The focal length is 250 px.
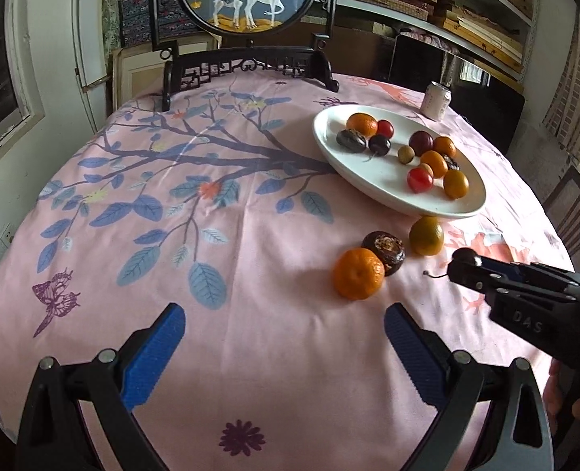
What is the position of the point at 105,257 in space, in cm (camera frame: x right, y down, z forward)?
(-16.8, 2.1, 18.1)

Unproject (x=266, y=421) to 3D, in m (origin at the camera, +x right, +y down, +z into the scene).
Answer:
(-0.013, 0.114, 0.121)

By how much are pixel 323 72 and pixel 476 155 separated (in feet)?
1.310

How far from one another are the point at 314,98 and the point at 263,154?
0.779 feet

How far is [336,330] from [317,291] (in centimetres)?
3.4

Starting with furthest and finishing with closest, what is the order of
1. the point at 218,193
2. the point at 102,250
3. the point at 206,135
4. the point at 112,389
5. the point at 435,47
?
the point at 435,47 > the point at 206,135 > the point at 218,193 > the point at 102,250 > the point at 112,389

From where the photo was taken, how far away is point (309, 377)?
14.4cm

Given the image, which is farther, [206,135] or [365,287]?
[206,135]

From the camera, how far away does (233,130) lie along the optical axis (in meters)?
0.334

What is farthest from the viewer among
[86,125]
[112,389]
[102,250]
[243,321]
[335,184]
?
[86,125]

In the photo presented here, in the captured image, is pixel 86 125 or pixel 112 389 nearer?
pixel 112 389

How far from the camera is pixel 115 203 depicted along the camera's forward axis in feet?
0.722

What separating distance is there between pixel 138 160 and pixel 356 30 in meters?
1.197

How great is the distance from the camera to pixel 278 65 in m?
0.484

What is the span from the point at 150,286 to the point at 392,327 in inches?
6.74

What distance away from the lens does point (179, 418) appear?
0.371 ft

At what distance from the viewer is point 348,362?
0.499 feet

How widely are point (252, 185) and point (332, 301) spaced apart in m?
0.146

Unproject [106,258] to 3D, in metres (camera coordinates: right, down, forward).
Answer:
(-0.166, 0.021, 0.180)

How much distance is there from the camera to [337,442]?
4.44 inches

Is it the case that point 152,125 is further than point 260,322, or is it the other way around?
point 152,125

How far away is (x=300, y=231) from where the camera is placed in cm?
22.1

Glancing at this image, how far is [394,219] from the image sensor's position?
0.805ft
